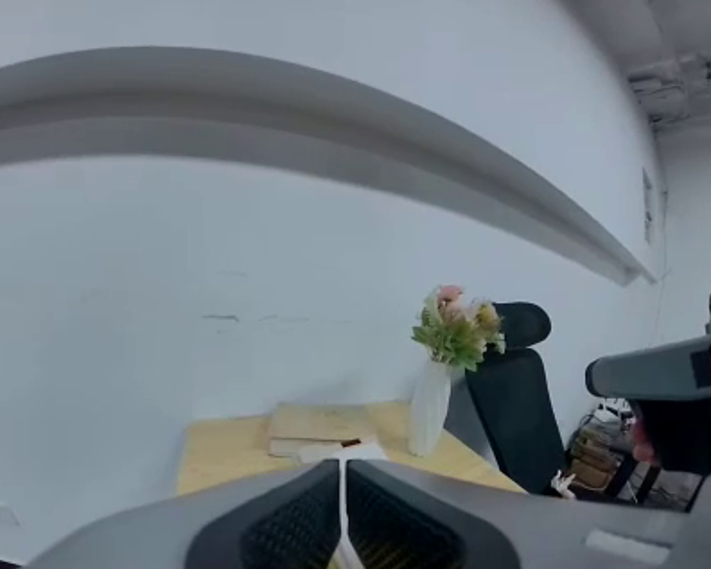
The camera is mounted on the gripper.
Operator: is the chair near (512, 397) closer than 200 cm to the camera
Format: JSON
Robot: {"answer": true}
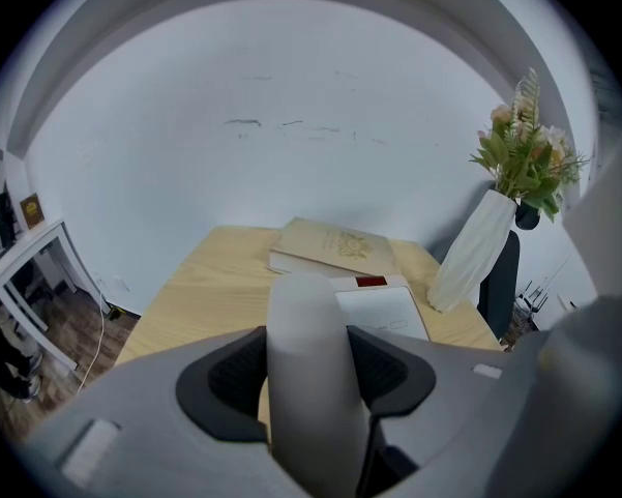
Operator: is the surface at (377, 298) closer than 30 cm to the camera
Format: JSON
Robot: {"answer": true}
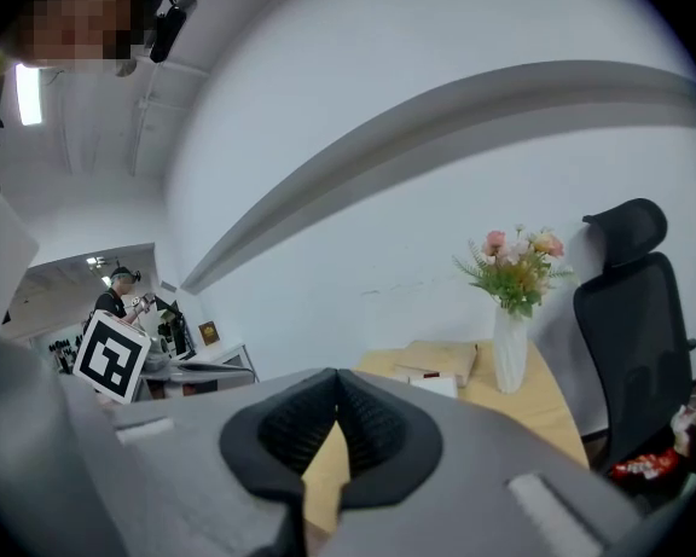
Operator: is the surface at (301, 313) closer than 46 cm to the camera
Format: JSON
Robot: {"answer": false}
